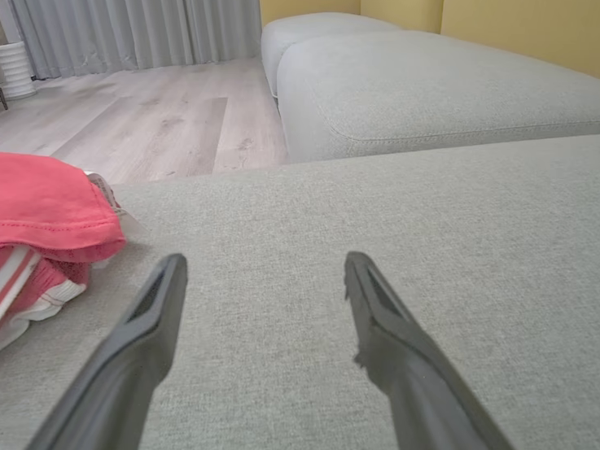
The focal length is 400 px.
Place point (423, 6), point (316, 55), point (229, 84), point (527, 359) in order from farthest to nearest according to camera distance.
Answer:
1. point (229, 84)
2. point (423, 6)
3. point (316, 55)
4. point (527, 359)

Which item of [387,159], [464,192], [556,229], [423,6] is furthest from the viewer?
[423,6]

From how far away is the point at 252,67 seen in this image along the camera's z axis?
2965mm

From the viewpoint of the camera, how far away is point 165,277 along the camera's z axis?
9.1 centimetres

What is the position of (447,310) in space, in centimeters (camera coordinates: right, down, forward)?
(7.6, 4.5, 21.3)

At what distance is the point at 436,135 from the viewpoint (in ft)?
1.942

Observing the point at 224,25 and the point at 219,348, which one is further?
the point at 224,25

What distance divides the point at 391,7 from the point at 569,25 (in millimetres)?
1240

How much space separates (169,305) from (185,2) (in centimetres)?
370.8

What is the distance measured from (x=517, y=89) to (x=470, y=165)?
39.1cm

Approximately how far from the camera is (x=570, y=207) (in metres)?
0.290

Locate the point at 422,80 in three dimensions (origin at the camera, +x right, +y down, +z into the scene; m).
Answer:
(0.218, -0.258, 0.735)

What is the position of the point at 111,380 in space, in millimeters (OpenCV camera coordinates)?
(-32, 27, 65)

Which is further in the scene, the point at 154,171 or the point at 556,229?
the point at 154,171

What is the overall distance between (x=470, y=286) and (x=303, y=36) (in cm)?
153.2

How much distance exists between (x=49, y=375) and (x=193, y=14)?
3.621 metres

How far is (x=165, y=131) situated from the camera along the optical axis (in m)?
1.756

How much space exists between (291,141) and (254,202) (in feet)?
2.358

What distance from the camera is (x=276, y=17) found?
2.600m

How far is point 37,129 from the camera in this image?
76.15 inches

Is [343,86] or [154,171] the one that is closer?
[343,86]

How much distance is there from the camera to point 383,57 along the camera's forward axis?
3.142ft

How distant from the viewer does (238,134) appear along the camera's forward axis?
1.653 metres
